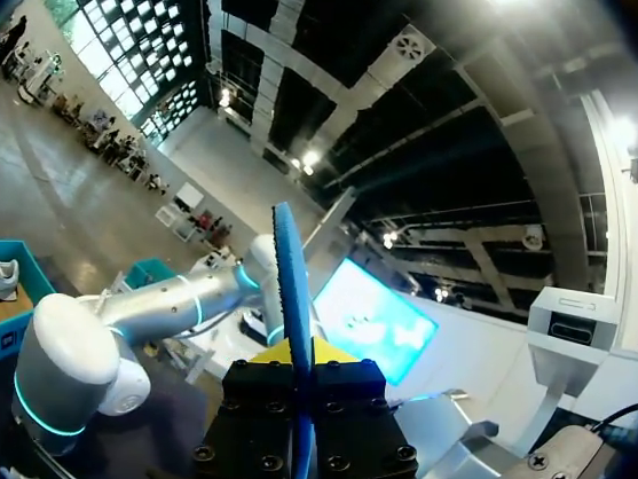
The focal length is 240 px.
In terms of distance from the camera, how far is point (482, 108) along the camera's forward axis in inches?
124.21

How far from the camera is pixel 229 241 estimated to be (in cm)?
748.3

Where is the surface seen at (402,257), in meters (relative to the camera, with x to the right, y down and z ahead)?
(3.027, 0.631, 8.401)

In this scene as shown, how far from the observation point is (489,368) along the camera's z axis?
1.675 metres

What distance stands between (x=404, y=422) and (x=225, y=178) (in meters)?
8.780

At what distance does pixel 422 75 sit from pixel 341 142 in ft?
10.385

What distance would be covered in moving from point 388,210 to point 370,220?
1138 millimetres

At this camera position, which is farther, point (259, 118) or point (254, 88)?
point (259, 118)

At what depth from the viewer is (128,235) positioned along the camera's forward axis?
11.633 ft

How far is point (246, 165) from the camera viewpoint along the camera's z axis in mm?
8316

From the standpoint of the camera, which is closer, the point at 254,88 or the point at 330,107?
the point at 330,107

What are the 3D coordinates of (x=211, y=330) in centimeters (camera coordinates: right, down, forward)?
(-81.2, 69.3, 162.0)

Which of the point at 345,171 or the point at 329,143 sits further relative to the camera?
the point at 345,171

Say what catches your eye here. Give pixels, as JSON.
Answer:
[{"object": "long blue foam insole", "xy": [288, 296]}]

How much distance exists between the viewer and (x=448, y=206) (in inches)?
216.67

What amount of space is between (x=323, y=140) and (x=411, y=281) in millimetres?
6047

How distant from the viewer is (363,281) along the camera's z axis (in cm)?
189.1

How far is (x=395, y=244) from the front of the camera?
8.285 meters
